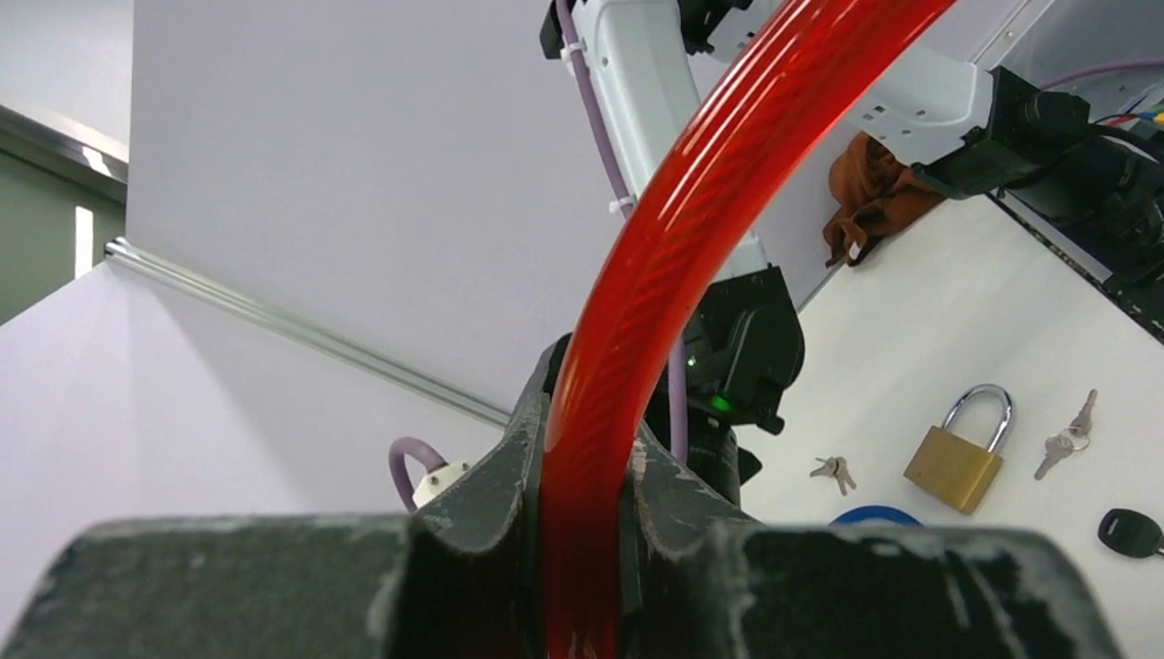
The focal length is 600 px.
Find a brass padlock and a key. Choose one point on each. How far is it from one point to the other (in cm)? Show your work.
Brass padlock: at (951, 470), depth ~ 46.0 cm
Key: at (1128, 532), depth ~ 34.6 cm
Gap across the image ~ 3.6 cm
Depth gap = 46.0 - 34.6 = 11.4 cm
Straight-line distance = sqrt(gap across the image**2 + depth gap**2) = sqrt(3.6**2 + 11.4**2) = 12.0 cm
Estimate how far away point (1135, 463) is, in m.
0.362
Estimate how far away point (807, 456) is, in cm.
65.2
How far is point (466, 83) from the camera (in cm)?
74.3
